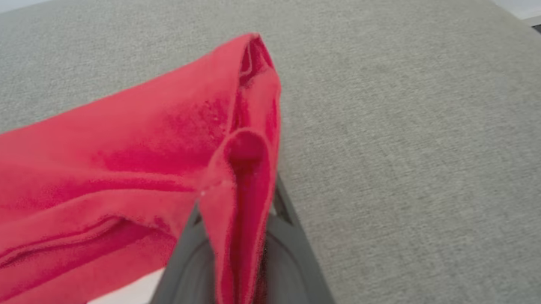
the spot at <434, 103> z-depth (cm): 20.3
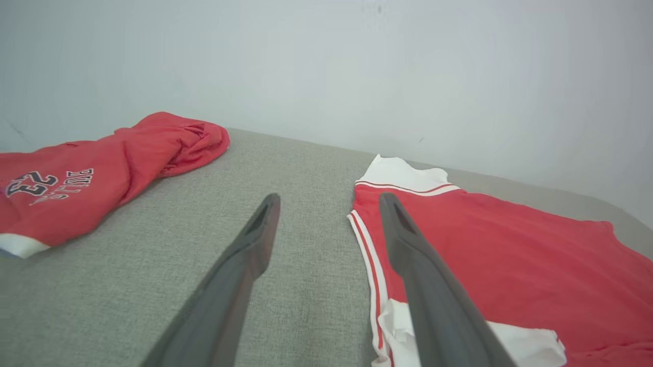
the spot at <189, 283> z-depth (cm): 18.8
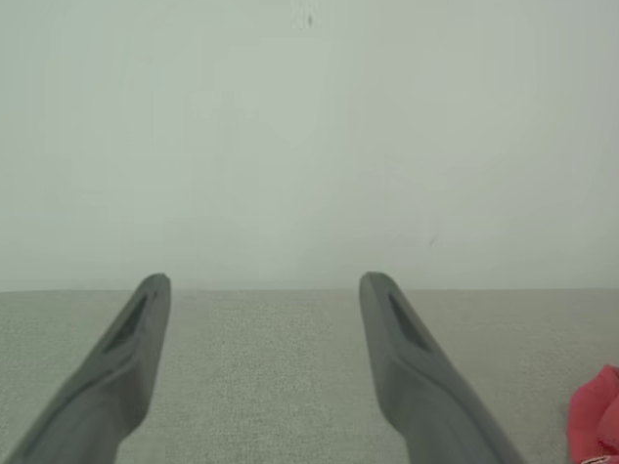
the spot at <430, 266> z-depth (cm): 64.1
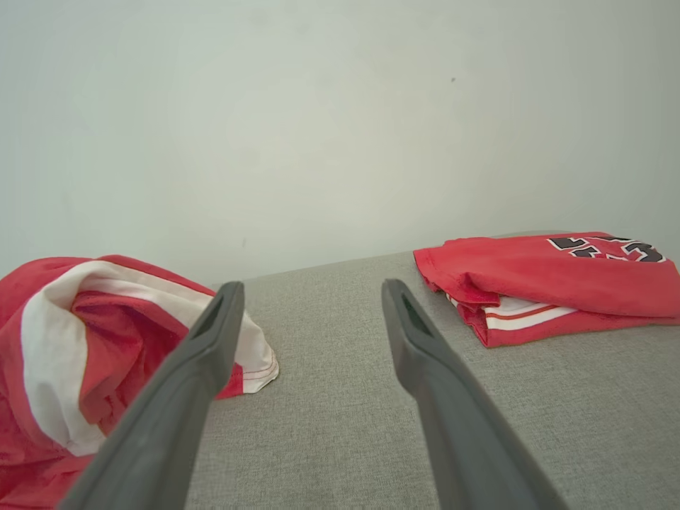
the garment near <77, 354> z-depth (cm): 15.8
